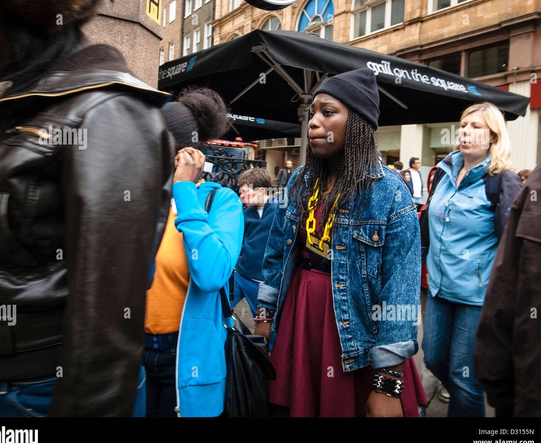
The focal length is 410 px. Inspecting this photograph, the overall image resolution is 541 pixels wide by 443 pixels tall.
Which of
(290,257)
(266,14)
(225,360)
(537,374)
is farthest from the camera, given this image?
(266,14)

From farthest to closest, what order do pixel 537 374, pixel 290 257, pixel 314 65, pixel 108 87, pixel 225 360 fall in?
pixel 314 65 → pixel 290 257 → pixel 225 360 → pixel 537 374 → pixel 108 87

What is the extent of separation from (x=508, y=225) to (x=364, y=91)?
0.97 metres

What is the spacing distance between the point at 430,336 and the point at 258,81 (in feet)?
13.2

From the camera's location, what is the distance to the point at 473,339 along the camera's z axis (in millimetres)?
2600

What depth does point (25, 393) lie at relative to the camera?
3.20 ft

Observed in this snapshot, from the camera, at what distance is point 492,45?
1365 centimetres

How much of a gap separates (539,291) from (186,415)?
1.48 m

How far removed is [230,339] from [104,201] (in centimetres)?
126

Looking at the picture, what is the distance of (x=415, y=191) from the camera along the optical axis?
9769 millimetres

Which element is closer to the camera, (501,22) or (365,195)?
(365,195)

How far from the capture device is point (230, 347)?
1.92 meters

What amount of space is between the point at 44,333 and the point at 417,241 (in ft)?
5.37

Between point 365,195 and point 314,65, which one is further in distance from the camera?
point 314,65

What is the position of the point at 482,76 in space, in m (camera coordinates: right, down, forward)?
(7.17, -4.91, 13.84)

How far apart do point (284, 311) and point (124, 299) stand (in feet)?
4.81

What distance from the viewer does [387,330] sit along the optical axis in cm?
186

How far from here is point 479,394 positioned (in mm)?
2588

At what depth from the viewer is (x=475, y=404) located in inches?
102

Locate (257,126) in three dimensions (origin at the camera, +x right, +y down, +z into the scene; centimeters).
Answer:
(-27, -194, 825)

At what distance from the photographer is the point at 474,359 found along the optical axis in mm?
1685

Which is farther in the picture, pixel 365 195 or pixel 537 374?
pixel 365 195

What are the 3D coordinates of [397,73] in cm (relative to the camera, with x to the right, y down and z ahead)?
(146, -170, 466)
